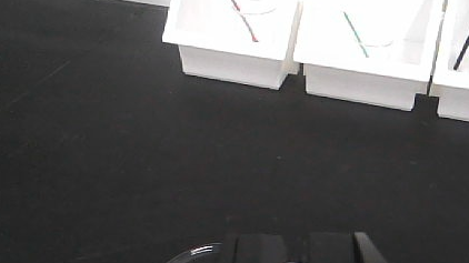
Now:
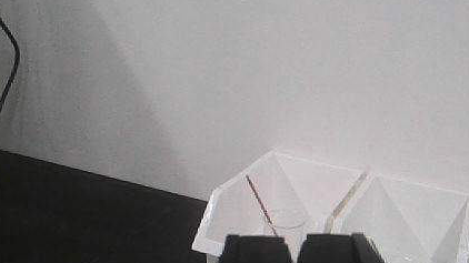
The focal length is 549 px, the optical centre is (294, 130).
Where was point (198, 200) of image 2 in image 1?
[160, 6]
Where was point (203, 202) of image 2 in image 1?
[166, 6]
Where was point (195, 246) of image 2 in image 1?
[165, 39]
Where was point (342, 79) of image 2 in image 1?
out of view
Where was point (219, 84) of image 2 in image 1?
out of view
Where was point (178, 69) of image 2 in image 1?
out of view
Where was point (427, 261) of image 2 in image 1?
[399, 41]
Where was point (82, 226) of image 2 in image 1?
[45, 36]
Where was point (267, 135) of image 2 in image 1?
out of view
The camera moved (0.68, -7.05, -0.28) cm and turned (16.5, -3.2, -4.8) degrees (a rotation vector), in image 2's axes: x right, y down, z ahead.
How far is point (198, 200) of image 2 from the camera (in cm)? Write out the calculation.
Same point in image 1: (160, 6)
Lens distortion: small
With the camera's turn undone = (160, 6) rotated by (-16.5, 3.2, 4.8) degrees = (199, 157)
Disparity in y = 157 − 200 = -43 px
Pixels from centre = 157 − 130 = 27 px
Depth = (focal length × move down − pixels from centre × move ahead) ÷ disparity = (549 × (-7.05) − 27 × (-0.28)) ÷ (-43) = (-3870.45 − (-7.56)) ÷ (-43) = -3862.89 ÷ (-43) = 89.8 cm
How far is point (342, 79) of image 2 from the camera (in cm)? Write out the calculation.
Same point in image 1: out of view, so can't triangulate
Depth ≈ 77.6 cm
